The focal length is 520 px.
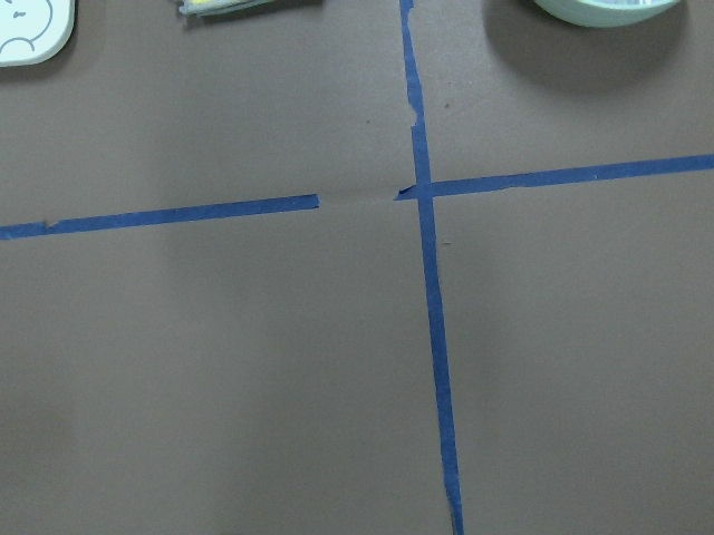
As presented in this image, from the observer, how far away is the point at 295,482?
0.33 metres

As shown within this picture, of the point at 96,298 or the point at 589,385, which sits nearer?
the point at 589,385

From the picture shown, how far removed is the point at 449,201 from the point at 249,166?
139 millimetres

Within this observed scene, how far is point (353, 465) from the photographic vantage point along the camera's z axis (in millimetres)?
330

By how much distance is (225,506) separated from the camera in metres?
0.33

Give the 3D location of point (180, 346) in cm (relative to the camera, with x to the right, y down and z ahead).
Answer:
(-12.0, 5.4, 34.7)

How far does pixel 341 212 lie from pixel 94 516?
0.851 ft

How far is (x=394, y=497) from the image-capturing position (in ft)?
1.07

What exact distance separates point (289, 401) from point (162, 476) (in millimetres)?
97

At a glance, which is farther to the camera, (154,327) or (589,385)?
(154,327)

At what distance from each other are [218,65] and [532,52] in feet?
0.72

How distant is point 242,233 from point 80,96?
6.28 inches

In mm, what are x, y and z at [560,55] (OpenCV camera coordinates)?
(138, -144, 351)

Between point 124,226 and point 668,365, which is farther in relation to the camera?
point 124,226

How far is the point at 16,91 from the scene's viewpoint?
378 millimetres

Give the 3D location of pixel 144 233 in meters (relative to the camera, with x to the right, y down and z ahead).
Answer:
(-0.148, -0.022, 0.358)

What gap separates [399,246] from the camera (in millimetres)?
344

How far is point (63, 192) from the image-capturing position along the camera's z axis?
0.37 meters

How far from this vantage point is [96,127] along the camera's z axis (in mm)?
370

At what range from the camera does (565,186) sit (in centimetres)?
34.1

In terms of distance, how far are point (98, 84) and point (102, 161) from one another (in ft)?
0.19
